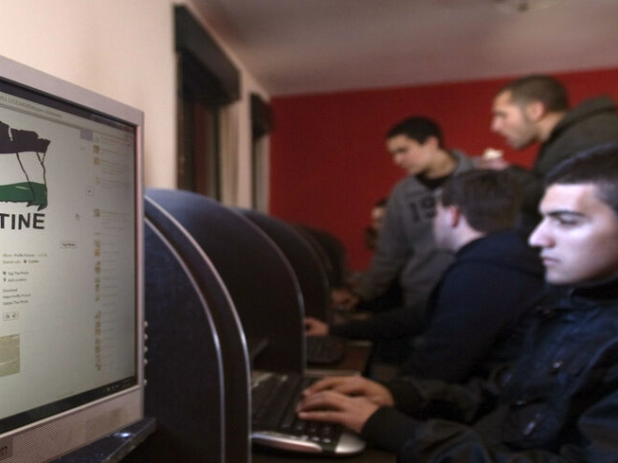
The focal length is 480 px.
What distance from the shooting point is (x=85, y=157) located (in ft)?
1.80

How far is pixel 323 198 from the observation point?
454 cm

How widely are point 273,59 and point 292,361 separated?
266cm

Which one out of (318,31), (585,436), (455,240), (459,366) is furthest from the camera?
(318,31)

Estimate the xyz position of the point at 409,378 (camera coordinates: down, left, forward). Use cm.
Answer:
(37, -25, 124)

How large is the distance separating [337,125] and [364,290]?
225 centimetres

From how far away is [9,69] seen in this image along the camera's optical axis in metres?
0.45

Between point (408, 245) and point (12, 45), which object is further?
point (408, 245)

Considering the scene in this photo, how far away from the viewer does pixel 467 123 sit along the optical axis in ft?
14.0

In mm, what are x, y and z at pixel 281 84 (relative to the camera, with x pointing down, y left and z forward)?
(-1267, 237, 4139)

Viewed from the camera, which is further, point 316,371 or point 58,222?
point 316,371

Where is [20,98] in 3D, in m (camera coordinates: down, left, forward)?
(-0.14, 0.29, 0.47)

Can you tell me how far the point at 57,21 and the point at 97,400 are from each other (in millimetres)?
900

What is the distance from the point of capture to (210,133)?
3.01 metres

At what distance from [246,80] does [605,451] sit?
3.43 m

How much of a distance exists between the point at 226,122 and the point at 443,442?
255cm

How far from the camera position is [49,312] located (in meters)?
0.50

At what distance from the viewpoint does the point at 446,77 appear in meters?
4.15

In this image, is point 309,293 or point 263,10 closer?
point 309,293

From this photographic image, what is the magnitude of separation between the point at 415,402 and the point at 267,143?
354cm

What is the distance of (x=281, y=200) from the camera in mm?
4576

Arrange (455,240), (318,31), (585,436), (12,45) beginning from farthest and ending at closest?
(318,31)
(455,240)
(12,45)
(585,436)

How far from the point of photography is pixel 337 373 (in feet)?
4.29
